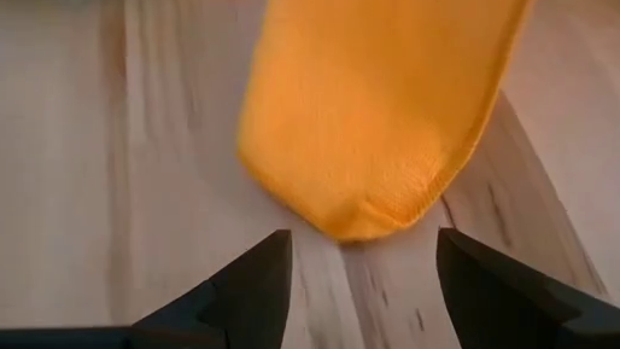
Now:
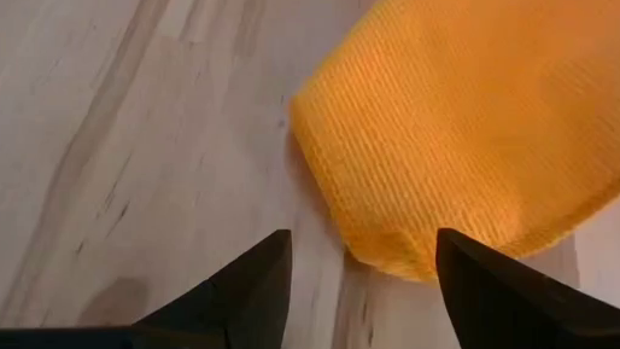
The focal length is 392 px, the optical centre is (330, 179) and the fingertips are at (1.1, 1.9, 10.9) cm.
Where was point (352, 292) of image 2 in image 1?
[357, 270]
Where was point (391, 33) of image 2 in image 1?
[280, 51]
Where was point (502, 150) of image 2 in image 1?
[408, 91]
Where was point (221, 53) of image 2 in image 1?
[181, 134]
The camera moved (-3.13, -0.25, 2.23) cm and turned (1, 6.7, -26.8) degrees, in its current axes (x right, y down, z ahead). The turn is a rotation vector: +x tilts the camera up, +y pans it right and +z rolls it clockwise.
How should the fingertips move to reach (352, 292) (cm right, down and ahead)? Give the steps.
In image 1: (357, 270)
Lens distortion: small
With the camera's turn undone = (357, 270) rotated by (-1, -6.7, 26.8) degrees = (267, 269)
Shift in x = 267 - 352 = -85 px
Pixels from centre = 267 - 330 = -63 px
Depth = (focal length * move right - pixels from centre * move ahead) / shift = (392 * (-3.13) - (-63) * 2.23) / (-85) = (-1226.96 - (-140.49)) / (-85) = -1086.47 / (-85) = 12.8 cm
Right of the camera = (x - centre x) * depth / focal length = (352 - 330) * 12.8 / 392 = 0.7 cm
Down from the camera = (y - centre y) * depth / focal length = (292 - 179) * 12.8 / 392 = 3.7 cm
Offset = (right, down, depth) - fingertips = (0.7, 3.7, 12.8) - (1.1, 1.9, 10.9) = (-0.4, 1.8, 1.9) cm
Would closing now pinch that exact spot? no
